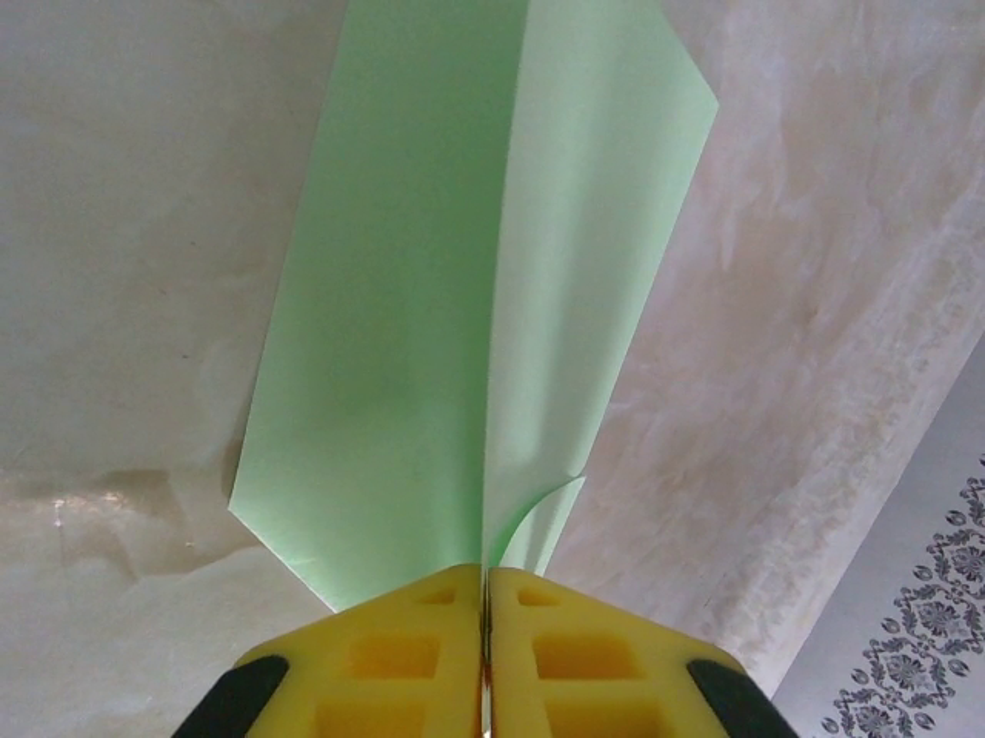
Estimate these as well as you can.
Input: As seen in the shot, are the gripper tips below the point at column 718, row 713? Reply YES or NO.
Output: NO
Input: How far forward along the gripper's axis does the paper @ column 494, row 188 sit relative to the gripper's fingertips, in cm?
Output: About 4.4 cm
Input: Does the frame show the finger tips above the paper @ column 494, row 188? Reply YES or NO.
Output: NO
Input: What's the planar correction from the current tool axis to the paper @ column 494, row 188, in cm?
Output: Right by 0.1 cm / up by 5.4 cm
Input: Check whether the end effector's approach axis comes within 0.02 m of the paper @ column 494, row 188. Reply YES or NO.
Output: NO
